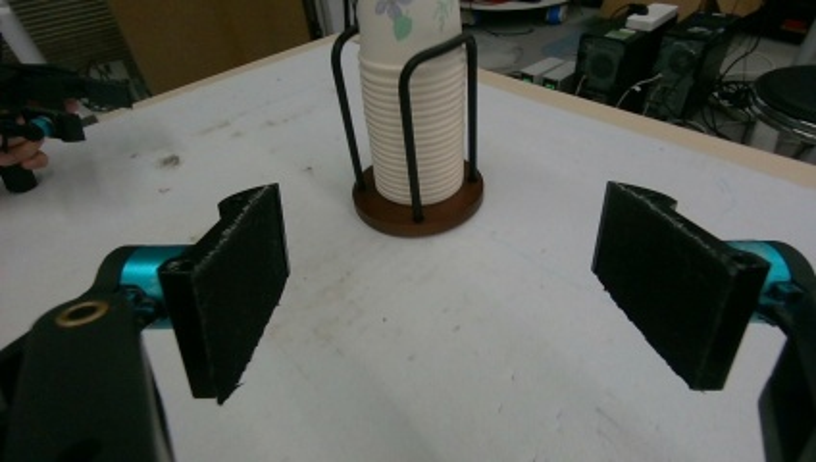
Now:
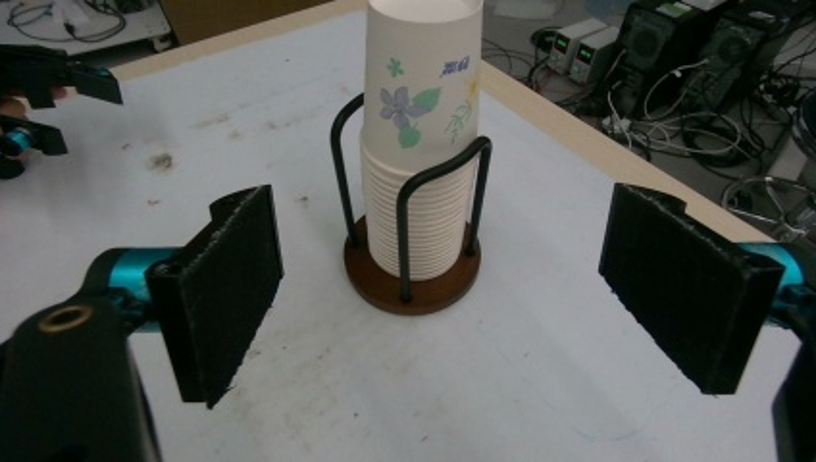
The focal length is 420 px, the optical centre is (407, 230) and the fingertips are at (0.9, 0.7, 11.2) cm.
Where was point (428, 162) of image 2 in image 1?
[422, 52]
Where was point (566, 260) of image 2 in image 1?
[566, 179]
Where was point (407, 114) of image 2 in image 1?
[398, 3]
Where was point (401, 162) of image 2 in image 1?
[397, 57]
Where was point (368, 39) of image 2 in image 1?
out of view
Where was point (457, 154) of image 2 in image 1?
[446, 41]
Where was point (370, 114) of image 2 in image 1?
[366, 16]
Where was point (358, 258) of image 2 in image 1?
[367, 197]
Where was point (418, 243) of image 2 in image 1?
[423, 153]
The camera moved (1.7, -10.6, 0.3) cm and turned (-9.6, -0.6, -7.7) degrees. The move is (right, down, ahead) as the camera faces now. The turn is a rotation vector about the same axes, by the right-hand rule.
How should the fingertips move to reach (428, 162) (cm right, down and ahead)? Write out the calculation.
In image 1: (422, 52)
Lens distortion: small
Corrected for the turn = (422, 52) rotated by (9.6, 0.6, 7.7) degrees = (459, -34)
Disparity in y = -34 - 162 = -196 px
Pixels from centre = -34 - 230 = -264 px
Depth = (focal length * move down - pixels from centre * move ahead) / disparity = (420 * (-10.6) - (-264) * 0.3) / (-196) = (-4452 - (-79.2)) / (-196) = -4372.8 / (-196) = 22.3 cm
Right of the camera = (x - centre x) * depth / focal length = (428 - 407) * 22.3 / 420 = 1.1 cm
Down from the camera = (y - centre y) * depth / focal length = (162 - 230) * 22.3 / 420 = -3.6 cm
Offset = (right, down, depth) - fingertips = (1.1, -3.6, 22.3) - (0.9, 0.7, 11.2) = (0.2, -4.3, 11.1) cm
Is that point where the fingertips would close? no
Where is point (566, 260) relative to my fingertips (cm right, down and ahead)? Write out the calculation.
In image 1: (566, 179)
Lens distortion: small
Corrected for the turn = (566, 179) rotated by (9.6, 0.6, 7.7) degrees = (586, 129)
Disparity in y = 129 - 260 = -131 px
Pixels from centre = 129 - 230 = -101 px
Depth = (focal length * move down - pixels from centre * move ahead) / disparity = (420 * (-10.6) - (-101) * 0.3) / (-131) = (-4452 - (-30.3)) / (-131) = -4421.7 / (-131) = 33.8 cm
Right of the camera = (x - centre x) * depth / focal length = (566 - 407) * 33.8 / 420 = 12.8 cm
Down from the camera = (y - centre y) * depth / focal length = (260 - 230) * 33.8 / 420 = 2.4 cm
Offset = (right, down, depth) - fingertips = (12.8, 2.4, 33.8) - (0.9, 0.7, 11.2) = (11.9, 1.7, 22.6) cm
Is that point where the fingertips would close? no
